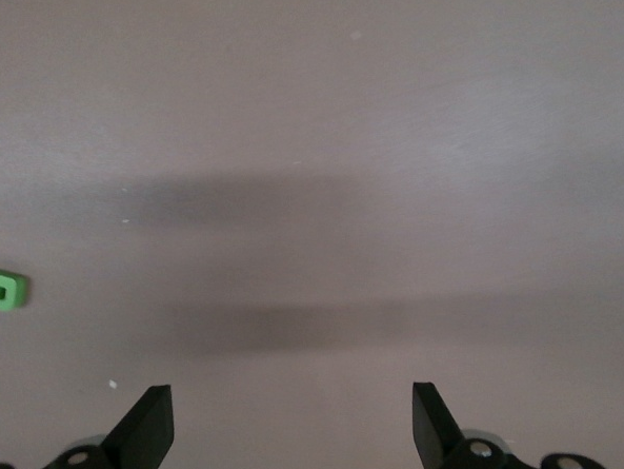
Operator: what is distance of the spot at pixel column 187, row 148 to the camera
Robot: 254mm
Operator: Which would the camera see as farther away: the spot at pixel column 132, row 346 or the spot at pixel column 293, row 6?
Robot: the spot at pixel column 132, row 346
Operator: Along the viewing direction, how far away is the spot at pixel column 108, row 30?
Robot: 247mm
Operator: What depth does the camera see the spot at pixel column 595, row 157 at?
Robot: 235mm
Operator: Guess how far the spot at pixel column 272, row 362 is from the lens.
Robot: 271mm
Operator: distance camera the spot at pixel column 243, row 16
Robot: 240mm
